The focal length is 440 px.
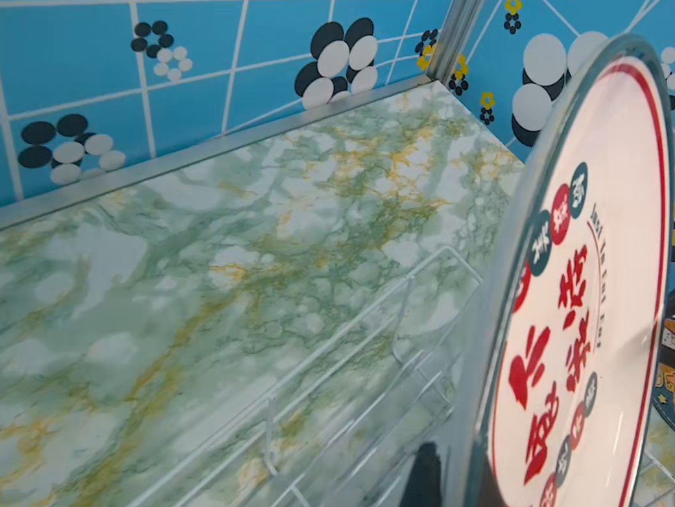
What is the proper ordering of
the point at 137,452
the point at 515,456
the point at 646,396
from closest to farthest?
1. the point at 515,456
2. the point at 646,396
3. the point at 137,452

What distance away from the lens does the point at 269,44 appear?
54.8 centimetres

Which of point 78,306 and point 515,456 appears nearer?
point 515,456

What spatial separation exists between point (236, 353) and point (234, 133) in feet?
0.971

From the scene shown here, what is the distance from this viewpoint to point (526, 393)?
0.122 m

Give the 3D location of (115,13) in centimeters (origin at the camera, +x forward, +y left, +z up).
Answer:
(43.1, 18.8, 20.0)

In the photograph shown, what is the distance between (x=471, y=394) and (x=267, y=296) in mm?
420

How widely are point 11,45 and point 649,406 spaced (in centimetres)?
51.4

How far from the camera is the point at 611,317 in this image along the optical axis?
179 mm

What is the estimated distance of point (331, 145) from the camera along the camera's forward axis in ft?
2.021

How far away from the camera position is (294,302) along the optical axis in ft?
1.583

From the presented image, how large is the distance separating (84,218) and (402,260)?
1.054 feet

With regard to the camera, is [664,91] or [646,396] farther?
[646,396]

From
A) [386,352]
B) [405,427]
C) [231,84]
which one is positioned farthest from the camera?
[231,84]

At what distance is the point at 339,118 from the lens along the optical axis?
648 millimetres

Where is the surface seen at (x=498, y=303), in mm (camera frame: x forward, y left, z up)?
(70, -27, -8)

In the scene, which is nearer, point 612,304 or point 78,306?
point 612,304

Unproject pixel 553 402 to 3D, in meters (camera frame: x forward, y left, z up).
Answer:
(0.141, -0.074, -0.048)

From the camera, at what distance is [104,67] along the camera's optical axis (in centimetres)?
46.4

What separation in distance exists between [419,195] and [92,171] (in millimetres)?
372

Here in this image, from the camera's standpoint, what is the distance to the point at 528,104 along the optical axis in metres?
0.692

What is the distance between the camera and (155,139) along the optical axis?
0.557 metres

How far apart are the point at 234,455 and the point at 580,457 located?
30.0 cm
